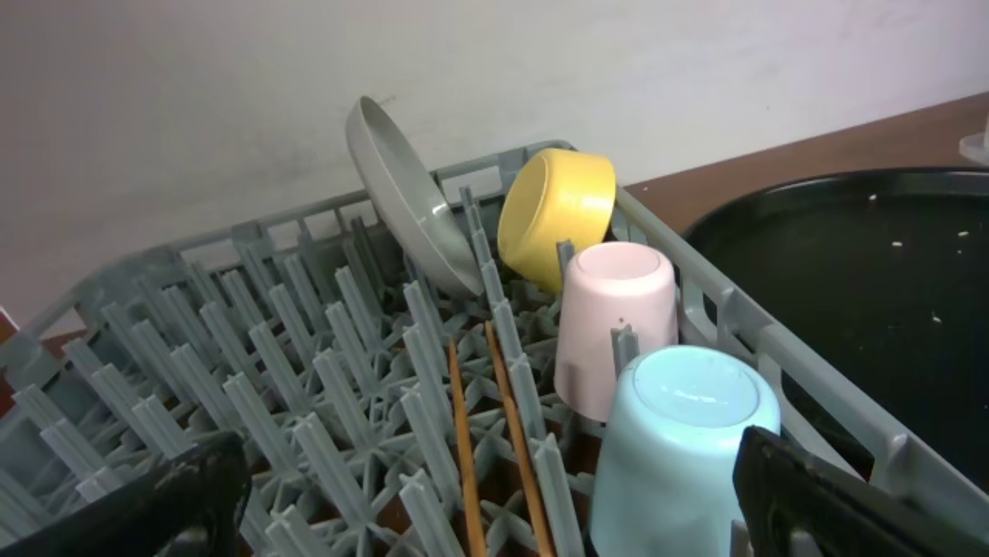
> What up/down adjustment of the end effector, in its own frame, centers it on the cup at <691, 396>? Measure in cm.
For the arm to point straight at the cup at <691, 396>, its up/down shift in the end effector's frame is 4.5 cm down.
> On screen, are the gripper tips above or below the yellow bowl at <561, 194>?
In the shot, the gripper tips are below the yellow bowl at <561, 194>.
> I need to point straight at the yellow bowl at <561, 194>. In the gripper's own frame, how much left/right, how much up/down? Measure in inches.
The sideways and vertical offset from the gripper's axis to the yellow bowl at <561, 194> is 1.8 in to the right and 1.2 in down.
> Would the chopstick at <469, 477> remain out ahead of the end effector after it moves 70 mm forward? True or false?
True
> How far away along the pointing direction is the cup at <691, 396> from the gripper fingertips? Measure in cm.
The fingertips would draw level with the cup at <691, 396> after a forward move of 7.3 cm.
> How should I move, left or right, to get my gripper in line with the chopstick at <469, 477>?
To reach the chopstick at <469, 477>, the hand has to go left.
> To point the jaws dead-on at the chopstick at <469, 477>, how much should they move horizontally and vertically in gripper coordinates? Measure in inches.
The sideways and vertical offset from the gripper's axis to the chopstick at <469, 477> is 0.6 in to the left and 5.7 in down.
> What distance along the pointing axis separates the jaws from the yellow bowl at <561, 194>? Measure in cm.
Along the tool axis, the yellow bowl at <561, 194> sits beyond the tool tip by 27.4 cm.
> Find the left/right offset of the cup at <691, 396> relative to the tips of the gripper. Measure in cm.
Relative to the jaws, the side-to-side position of the cup at <691, 396> is 7.2 cm to the right.
